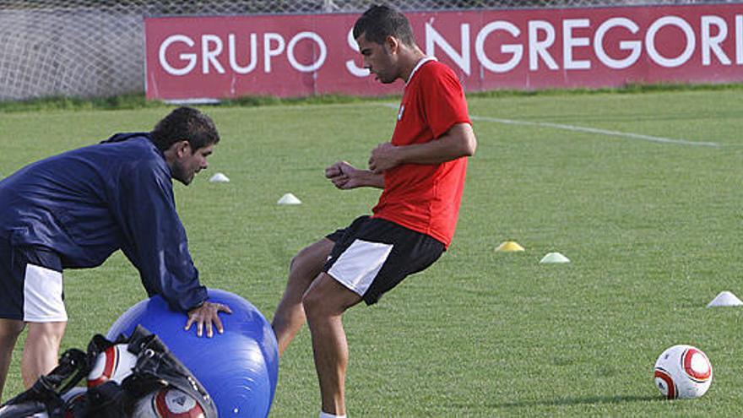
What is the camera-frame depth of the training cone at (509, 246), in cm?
2334.4
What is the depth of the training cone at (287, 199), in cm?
2940.6
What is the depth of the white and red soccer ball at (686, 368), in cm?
1435.2
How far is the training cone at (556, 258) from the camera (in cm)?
2231.2
